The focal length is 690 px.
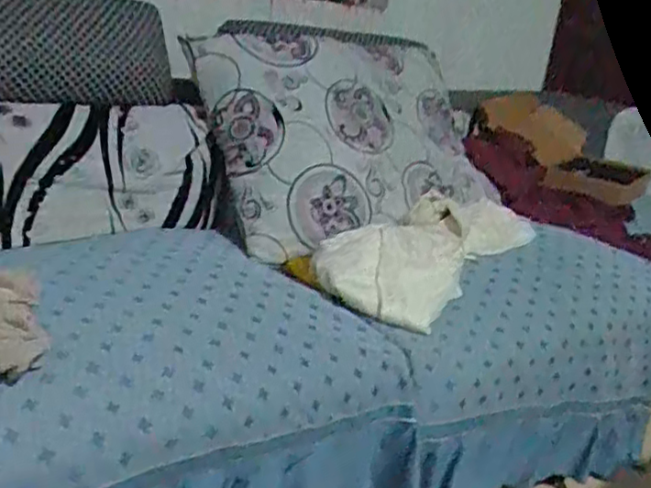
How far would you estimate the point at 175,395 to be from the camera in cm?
92.4

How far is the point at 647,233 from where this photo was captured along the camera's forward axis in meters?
1.861

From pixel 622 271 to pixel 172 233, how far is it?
1.034m

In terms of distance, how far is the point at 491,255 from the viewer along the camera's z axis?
146.6 cm

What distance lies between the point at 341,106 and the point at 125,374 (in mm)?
898

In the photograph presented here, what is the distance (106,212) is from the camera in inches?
55.36

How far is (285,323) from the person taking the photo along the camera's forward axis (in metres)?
1.129

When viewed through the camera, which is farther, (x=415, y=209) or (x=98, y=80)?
(x=415, y=209)

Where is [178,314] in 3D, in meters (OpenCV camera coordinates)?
(-0.225, 0.107, 1.054)

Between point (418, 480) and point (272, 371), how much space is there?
374mm

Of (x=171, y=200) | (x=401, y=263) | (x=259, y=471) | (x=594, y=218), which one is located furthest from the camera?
(x=594, y=218)

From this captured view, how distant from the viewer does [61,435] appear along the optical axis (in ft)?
2.722

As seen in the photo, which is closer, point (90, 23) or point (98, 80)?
point (90, 23)

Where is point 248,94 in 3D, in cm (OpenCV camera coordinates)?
(-16.9, -32.5, 150.7)

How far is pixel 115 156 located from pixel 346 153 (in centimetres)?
49.3

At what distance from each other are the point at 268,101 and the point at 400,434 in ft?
2.515

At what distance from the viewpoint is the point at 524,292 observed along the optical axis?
139.5 centimetres

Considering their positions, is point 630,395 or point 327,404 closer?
point 327,404

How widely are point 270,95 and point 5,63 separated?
529 mm

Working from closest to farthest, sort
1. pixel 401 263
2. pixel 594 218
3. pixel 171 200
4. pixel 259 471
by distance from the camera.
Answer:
pixel 259 471
pixel 401 263
pixel 171 200
pixel 594 218

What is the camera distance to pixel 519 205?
1750 millimetres

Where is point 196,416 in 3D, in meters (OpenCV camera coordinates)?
(-0.174, 0.234, 0.933)

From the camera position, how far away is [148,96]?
1.564 meters
